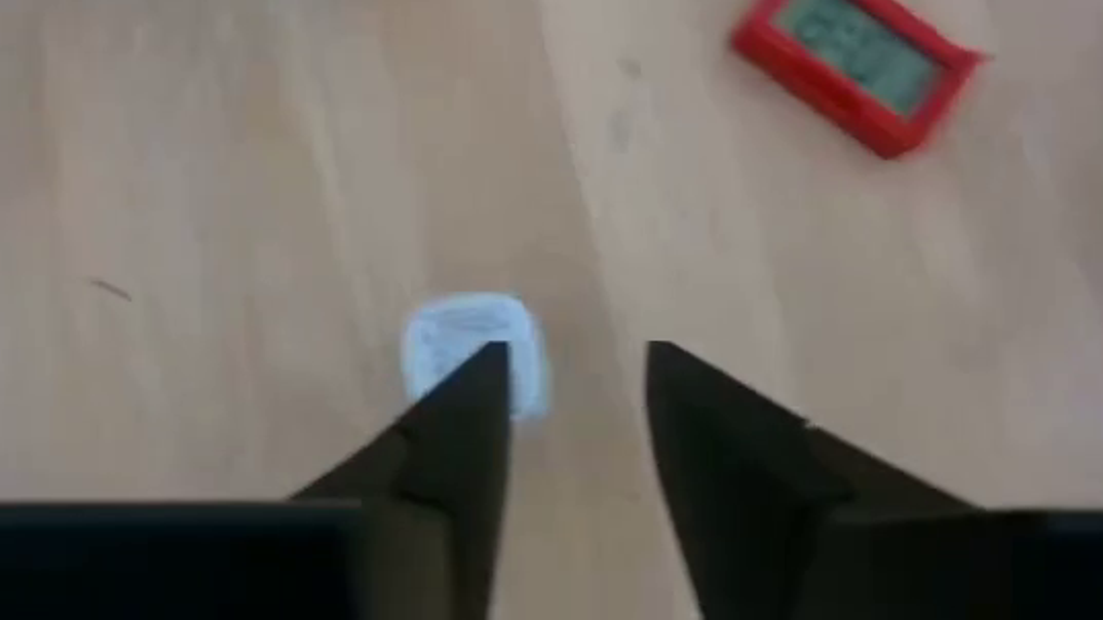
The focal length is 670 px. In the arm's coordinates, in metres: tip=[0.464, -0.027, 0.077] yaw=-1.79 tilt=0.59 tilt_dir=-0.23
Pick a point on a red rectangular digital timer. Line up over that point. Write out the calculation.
Red rectangular digital timer: pixel (859, 56)
Going straight down, the gripper lands at: (547, 385)
Error right in the image: about 0.089 m
Error up in the image: about 0.092 m
Image right, in the arm's axes = (cos(yaw), sin(yaw)) = (cos(-1.79), sin(-1.79)) = (-0.217, -0.976)
Image up, in the arm's axes = (-sin(yaw), cos(yaw)) = (0.976, -0.217)
Move = error right * image right + error up * image up = 0.089 * (-0.217, -0.976) + 0.092 * (0.976, -0.217) = (0.070, -0.107) m
Target = tip + move = (0.464, -0.027) + (0.070, -0.107) = (0.534, -0.134) m
Distance to move = sqrt(0.070^2 + (-0.107)^2) = 0.128 m
Already lined up (within 0.02 m)? 0.128 >= 0.02, so no
